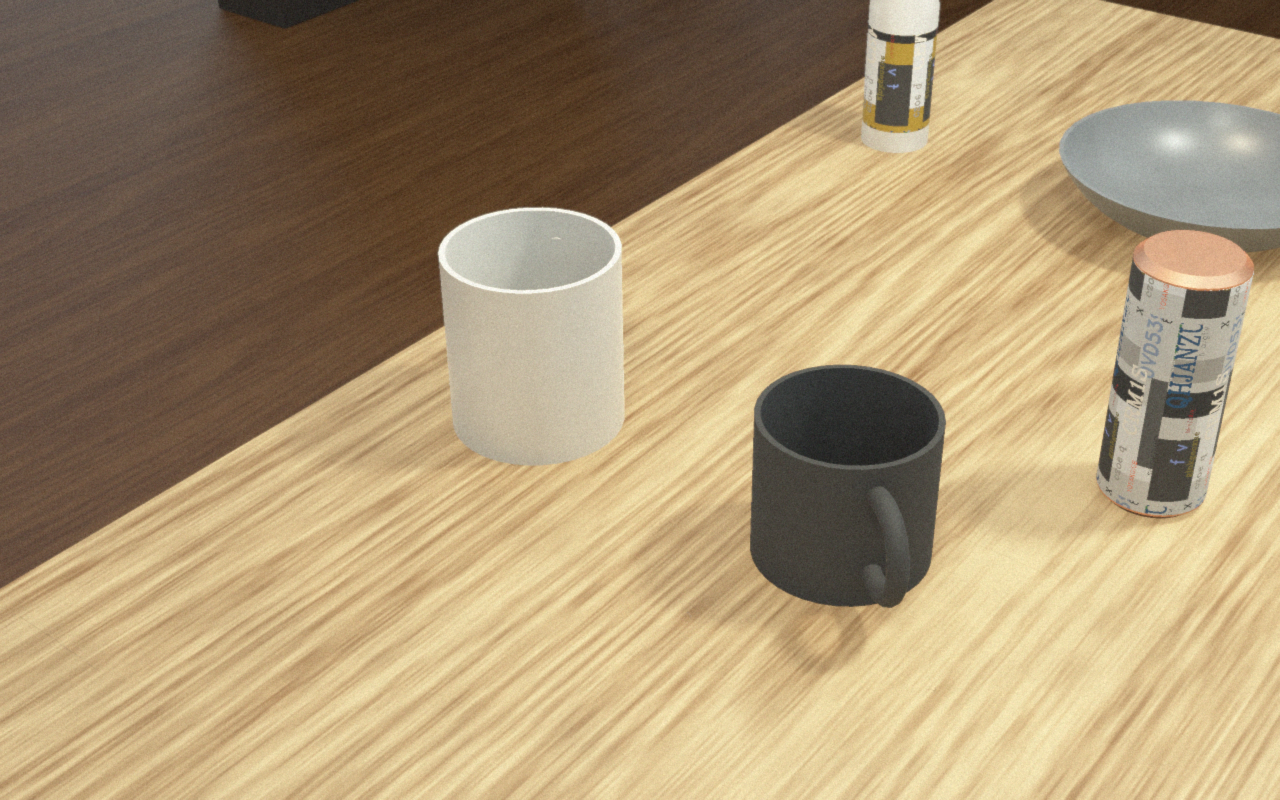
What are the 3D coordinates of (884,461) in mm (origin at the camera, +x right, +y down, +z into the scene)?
(118, 30, 817)

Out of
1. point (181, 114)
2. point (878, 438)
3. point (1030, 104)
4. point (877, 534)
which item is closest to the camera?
point (877, 534)

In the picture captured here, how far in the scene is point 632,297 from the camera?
1.011 m

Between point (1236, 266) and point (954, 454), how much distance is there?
0.178 meters

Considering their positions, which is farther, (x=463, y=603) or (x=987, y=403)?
(x=987, y=403)

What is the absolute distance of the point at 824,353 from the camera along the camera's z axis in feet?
3.131

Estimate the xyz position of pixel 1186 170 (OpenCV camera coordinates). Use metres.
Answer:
(0.367, -0.154, 1.133)

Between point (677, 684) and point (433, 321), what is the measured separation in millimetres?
1936

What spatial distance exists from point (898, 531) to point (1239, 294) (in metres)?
0.194

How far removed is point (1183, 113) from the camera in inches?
45.03

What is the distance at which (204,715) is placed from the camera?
28.10 inches

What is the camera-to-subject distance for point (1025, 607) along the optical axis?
76.7 cm

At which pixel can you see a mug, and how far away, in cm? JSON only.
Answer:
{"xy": [845, 507], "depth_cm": 73.9}

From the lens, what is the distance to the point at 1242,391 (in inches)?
36.09

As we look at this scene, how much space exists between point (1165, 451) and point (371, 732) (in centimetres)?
38.8

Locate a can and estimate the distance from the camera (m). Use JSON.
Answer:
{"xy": [1173, 371], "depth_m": 0.773}

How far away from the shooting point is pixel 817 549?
755mm

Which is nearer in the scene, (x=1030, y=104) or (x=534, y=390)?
(x=534, y=390)

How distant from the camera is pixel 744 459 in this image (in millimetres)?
868
